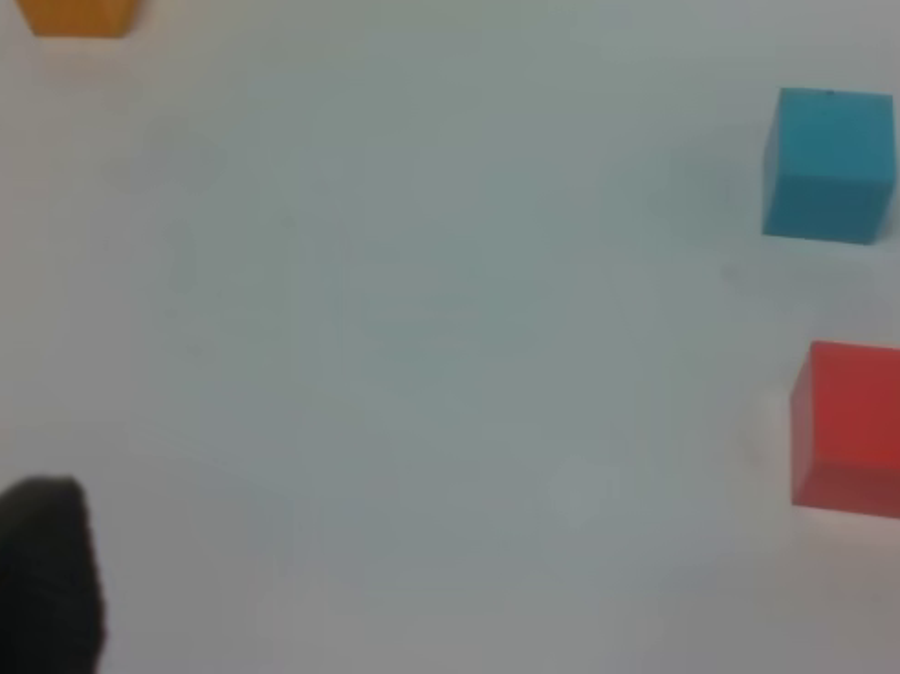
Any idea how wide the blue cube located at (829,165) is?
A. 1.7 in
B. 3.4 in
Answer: A. 1.7 in
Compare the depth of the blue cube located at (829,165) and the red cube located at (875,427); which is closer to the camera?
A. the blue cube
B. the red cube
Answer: B. the red cube
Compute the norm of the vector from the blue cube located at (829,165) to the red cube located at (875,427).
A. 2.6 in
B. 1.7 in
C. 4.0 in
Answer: C. 4.0 in
